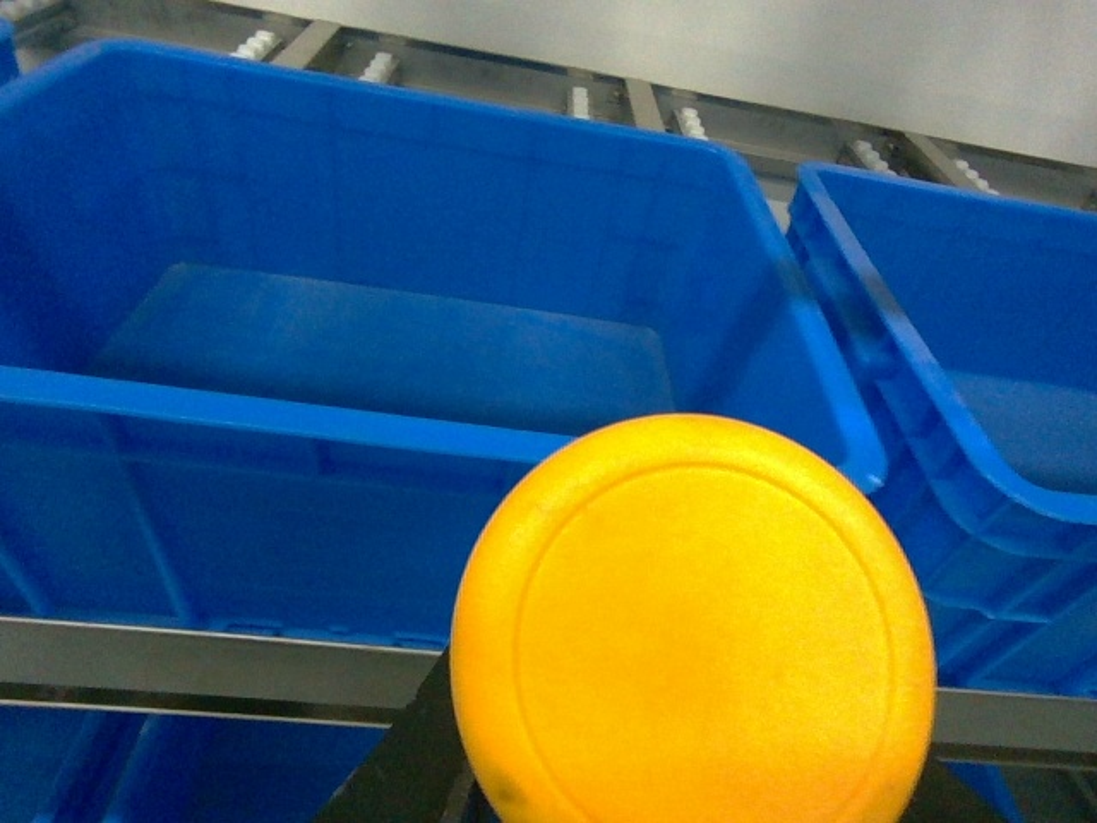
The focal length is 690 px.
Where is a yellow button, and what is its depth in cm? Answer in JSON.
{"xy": [693, 626], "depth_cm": 6.4}
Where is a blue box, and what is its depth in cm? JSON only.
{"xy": [256, 414], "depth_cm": 22.7}
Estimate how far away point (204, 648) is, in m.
0.319
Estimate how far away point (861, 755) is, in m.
0.061
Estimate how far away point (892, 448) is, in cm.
35.3
